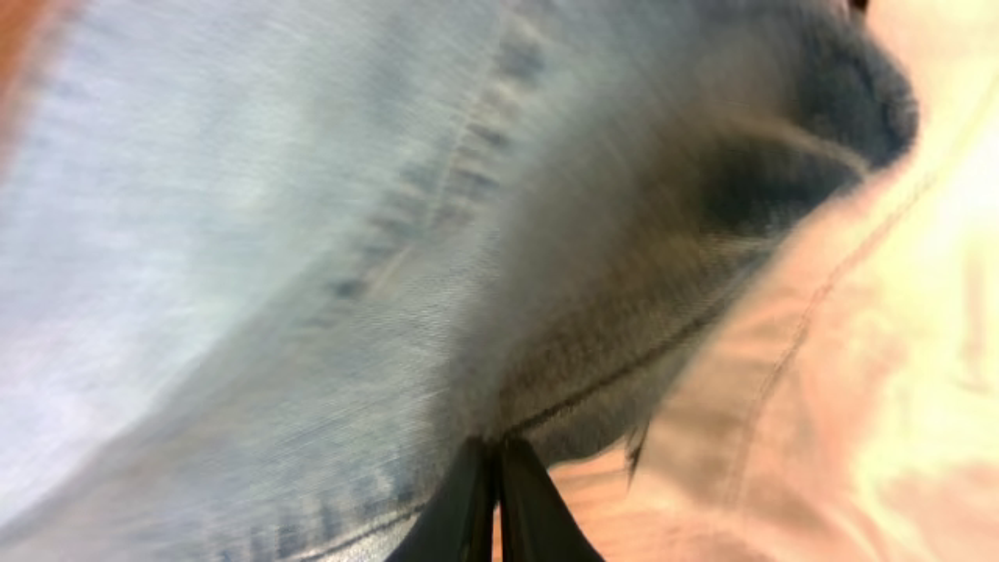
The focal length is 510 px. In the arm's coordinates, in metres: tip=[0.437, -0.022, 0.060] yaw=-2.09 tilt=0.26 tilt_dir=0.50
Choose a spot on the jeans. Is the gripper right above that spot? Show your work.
Jeans: at (397, 220)
Going straight down, the gripper lands at: (542, 333)
Gap right in the picture ≈ -0.048 m
Gap up in the picture ≈ 0.031 m
Picture right, in the arm's axes = (cos(yaw), sin(yaw)) = (cos(-2.09), sin(-2.09)) = (-0.496, -0.868)
Picture up, in the arm's axes = (-sin(yaw), cos(yaw)) = (0.868, -0.496)
Move = gap right × picture right + gap up × picture up = -0.048 × (-0.496, -0.868) + 0.031 × (0.868, -0.496) = (0.051, 0.026) m
Goal = tip + move = (0.437, -0.022) + (0.051, 0.026) = (0.488, 0.004) m
Distance to move = √(0.051² + 0.026²) = 0.057 m
Lined up (within 0.02 m)? 0.057 ≥ 0.02, so no
